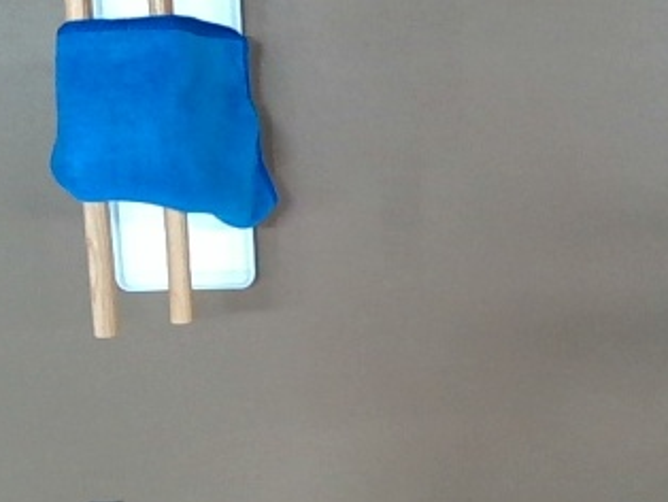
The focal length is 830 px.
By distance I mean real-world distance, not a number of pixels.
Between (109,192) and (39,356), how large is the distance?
8.88 inches

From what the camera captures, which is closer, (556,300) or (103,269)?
(103,269)

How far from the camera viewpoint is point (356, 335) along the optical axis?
25.48 inches

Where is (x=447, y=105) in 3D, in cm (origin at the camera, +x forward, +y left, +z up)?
(61.1, -8.6, 10.9)

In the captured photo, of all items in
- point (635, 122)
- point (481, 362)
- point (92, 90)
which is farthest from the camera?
point (481, 362)

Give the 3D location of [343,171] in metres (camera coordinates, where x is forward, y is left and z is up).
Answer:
(0.627, -0.009, 0.060)

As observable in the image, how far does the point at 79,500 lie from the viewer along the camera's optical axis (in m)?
0.691

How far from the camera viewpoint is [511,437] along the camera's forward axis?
65.0cm

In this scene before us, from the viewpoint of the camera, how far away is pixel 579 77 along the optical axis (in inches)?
23.56

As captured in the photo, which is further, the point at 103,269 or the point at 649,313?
the point at 649,313

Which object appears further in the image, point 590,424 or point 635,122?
point 590,424

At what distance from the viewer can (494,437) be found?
0.651 metres

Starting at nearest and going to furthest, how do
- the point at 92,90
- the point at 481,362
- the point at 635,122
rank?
the point at 92,90 < the point at 635,122 < the point at 481,362

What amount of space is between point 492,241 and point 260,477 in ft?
0.872

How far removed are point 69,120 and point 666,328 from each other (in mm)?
454

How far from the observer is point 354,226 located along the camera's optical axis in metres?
0.633

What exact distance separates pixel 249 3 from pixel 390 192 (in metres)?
0.173

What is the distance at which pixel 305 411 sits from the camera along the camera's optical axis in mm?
661

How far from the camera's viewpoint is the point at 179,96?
519 millimetres

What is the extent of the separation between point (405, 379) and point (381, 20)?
276mm

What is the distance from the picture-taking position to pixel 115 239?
0.645 m

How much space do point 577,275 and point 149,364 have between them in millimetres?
341

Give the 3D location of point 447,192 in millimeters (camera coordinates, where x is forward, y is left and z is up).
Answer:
(622, -87, 44)
